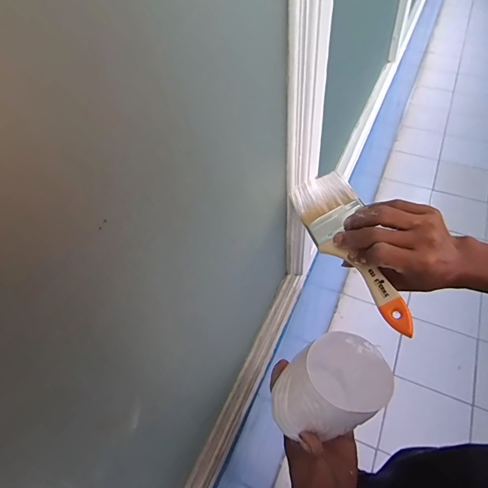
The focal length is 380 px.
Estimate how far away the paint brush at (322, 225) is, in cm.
41.7
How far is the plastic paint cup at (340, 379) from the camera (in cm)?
39.9
